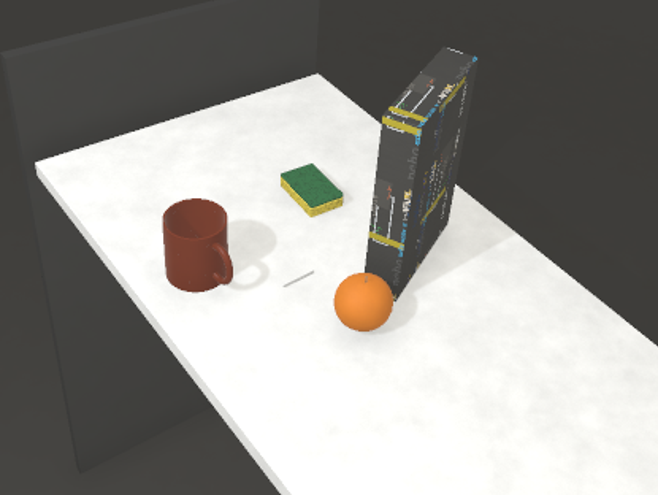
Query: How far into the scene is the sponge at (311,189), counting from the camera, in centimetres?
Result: 145
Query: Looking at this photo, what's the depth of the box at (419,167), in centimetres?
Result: 116
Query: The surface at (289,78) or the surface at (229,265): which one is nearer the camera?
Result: surface at (229,265)
